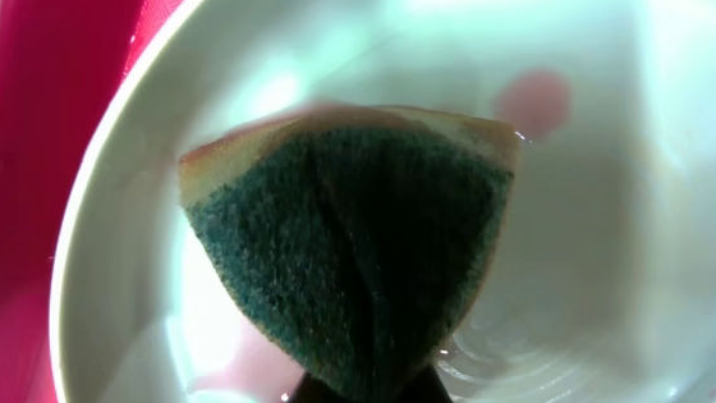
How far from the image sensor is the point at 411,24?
73 mm

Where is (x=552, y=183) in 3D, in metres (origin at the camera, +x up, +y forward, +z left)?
(0.004, 0.089, -0.043)

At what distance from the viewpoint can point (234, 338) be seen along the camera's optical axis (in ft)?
0.305

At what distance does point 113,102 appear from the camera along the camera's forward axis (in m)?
0.073

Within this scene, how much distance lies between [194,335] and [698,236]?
0.123m

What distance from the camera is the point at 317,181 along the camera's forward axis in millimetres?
71

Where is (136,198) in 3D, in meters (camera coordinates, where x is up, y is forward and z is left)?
(0.000, 0.082, 0.043)

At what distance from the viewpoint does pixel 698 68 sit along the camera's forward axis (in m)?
0.083

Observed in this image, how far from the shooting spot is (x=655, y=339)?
0.110 meters

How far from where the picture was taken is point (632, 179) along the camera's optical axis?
0.092 meters

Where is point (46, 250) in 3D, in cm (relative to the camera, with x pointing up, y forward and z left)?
(-0.9, 8.1, 6.0)

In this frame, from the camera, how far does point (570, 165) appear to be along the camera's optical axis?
0.290 ft

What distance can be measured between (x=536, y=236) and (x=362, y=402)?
55 millimetres

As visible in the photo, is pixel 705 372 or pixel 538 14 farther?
pixel 705 372

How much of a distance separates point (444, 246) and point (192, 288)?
0.055 metres

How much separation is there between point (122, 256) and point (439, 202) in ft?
0.209

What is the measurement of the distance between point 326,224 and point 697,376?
118mm

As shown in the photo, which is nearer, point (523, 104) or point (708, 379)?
point (523, 104)

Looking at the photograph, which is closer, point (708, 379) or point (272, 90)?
point (272, 90)

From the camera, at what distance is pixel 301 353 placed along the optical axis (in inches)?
2.66
